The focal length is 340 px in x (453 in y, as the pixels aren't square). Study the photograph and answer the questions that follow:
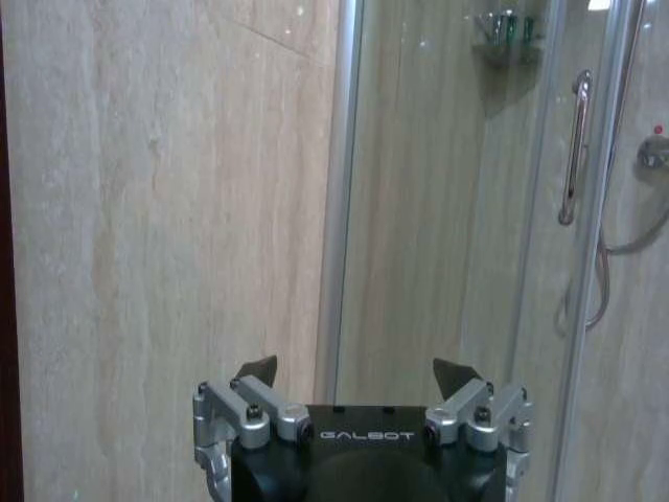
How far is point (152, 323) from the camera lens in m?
0.491

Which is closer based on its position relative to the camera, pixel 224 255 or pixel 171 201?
pixel 171 201

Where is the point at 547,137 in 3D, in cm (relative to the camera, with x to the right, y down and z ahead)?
(29.5, -12.4, 48.2)

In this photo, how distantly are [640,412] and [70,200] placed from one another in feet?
4.716

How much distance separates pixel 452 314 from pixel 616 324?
2.751 feet

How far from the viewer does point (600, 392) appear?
3.557 feet

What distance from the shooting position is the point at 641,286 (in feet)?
3.361

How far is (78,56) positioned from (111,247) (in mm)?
172

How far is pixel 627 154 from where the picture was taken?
104.1 centimetres

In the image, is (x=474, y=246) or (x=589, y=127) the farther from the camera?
(x=474, y=246)

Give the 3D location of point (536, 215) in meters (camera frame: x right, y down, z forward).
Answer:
(0.286, -0.041, 0.493)

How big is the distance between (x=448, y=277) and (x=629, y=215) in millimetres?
855

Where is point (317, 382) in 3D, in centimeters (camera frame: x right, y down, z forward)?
(-4.8, 20.9, 74.1)

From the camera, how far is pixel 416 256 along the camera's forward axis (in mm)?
610

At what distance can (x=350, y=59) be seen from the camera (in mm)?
681

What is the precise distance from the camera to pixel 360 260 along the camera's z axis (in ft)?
2.259

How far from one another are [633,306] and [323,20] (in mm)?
1101

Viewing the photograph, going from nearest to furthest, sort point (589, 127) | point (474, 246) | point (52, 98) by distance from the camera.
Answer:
point (52, 98) → point (589, 127) → point (474, 246)

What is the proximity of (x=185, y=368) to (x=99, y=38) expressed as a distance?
0.357m

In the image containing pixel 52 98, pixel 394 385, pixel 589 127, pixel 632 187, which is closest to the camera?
pixel 52 98

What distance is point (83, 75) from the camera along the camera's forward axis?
402mm

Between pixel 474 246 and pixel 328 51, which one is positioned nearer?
pixel 474 246

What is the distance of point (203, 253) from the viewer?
0.534 metres
